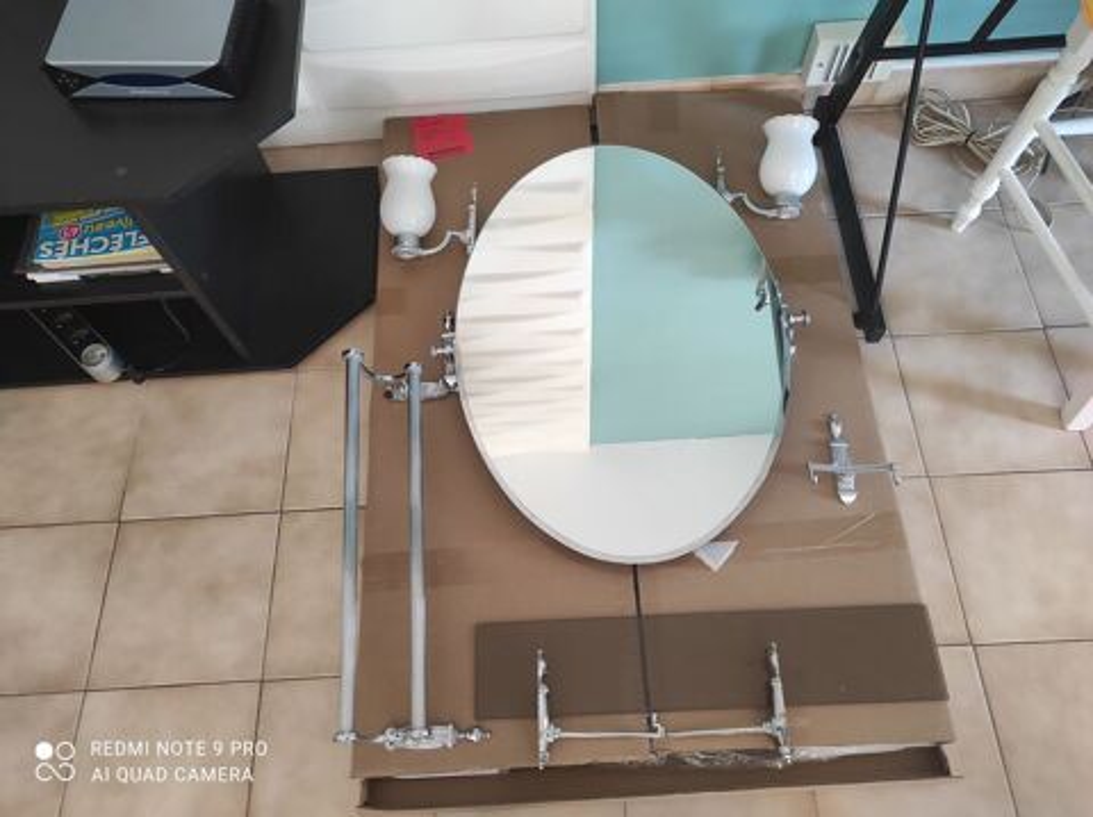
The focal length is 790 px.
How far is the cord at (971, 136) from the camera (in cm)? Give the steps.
Edges: (915, 114), (1044, 167)
Physical size ~ 33.5 cm
Size in the image = sqrt((1044 - 915)**2 + (167 - 114)**2) = 139 px
Depth = focal length * physical size / size in the image = 790 * 33.5 / 139 = 190.4 cm
